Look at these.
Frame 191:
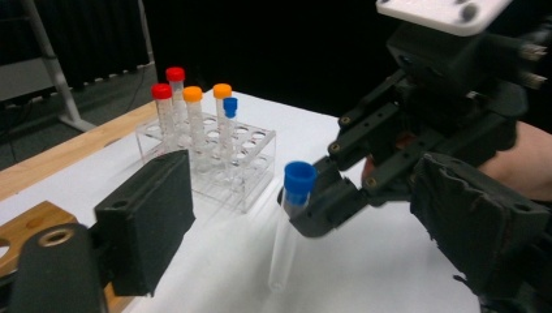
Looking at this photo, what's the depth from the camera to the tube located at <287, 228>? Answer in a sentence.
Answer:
The tube located at <287, 228> appears at a camera distance of 171 millimetres.
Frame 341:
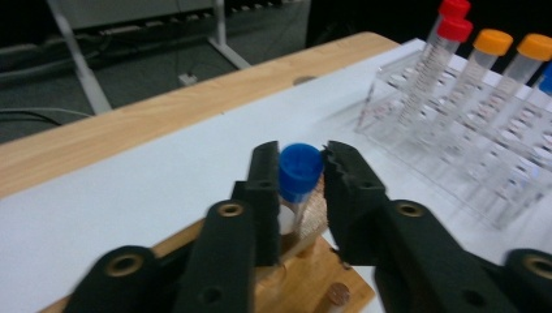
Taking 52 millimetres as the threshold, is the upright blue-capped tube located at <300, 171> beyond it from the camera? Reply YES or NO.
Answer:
YES
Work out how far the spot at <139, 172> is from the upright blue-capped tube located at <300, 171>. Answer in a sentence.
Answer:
distance from the spot at <139, 172> to the upright blue-capped tube located at <300, 171> is roughly 202 millimetres
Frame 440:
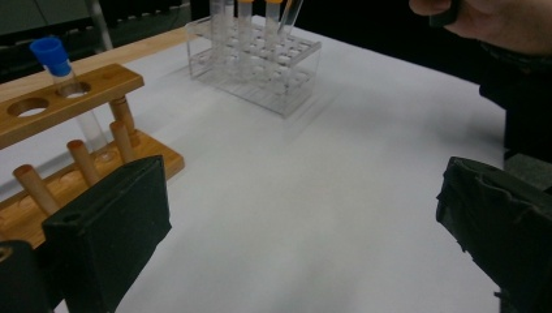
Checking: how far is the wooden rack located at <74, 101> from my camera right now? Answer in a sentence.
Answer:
Relative to the camera, the wooden rack located at <74, 101> sits at a depth of 195 millimetres.
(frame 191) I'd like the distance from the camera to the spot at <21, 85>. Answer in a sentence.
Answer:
The range from the camera to the spot at <21, 85> is 1403 millimetres.
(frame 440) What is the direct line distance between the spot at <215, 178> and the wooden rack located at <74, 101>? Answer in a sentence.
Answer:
The direct distance between the spot at <215, 178> and the wooden rack located at <74, 101> works out to 125 millimetres.
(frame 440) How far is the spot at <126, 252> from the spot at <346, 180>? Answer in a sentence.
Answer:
The real-world distance between the spot at <126, 252> and the spot at <346, 180> is approximately 240 millimetres.
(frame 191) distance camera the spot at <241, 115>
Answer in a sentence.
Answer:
Measured from the camera, the spot at <241, 115> is 534 millimetres away.
